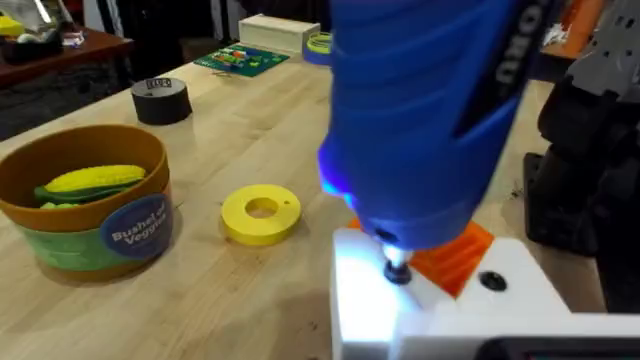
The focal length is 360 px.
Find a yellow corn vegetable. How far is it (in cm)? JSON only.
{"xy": [92, 182], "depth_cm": 34.3}
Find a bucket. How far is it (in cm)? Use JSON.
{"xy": [95, 230], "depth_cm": 29.2}
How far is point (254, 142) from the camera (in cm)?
55.7
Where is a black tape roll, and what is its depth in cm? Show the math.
Location: (161, 100)
Endpoints: (134, 106), (188, 95)
Size in pixels = sqrt((188 - 134)^2 + (106 - 95)^2) = 55 px
True size ≈ 8.4 cm
Distance from the camera = focal length * true size / size in pixels = 360 * 8.4 / 55 = 55.0 cm
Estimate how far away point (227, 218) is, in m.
0.395
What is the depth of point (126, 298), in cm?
32.7
